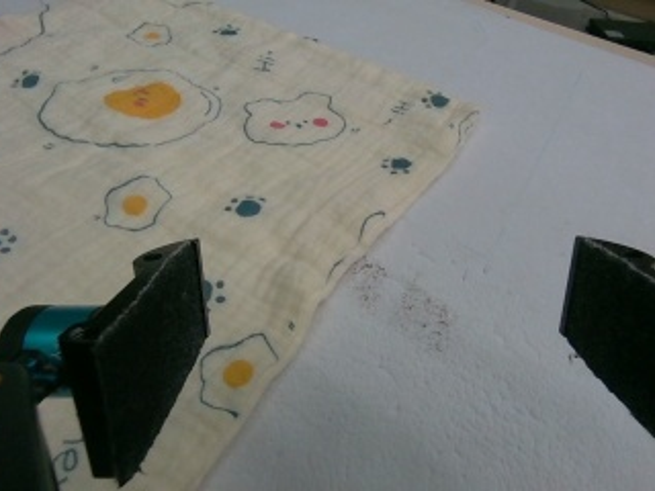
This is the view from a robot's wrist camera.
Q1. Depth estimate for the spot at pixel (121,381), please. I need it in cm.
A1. About 6.9 cm.

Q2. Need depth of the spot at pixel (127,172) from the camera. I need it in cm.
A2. About 20.8 cm.

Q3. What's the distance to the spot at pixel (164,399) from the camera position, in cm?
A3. About 8.2 cm.

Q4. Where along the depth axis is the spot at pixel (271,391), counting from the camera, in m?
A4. About 0.147 m.

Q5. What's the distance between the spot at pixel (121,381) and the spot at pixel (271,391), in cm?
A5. About 8.4 cm.

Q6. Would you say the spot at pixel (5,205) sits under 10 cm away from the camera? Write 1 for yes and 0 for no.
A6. 0

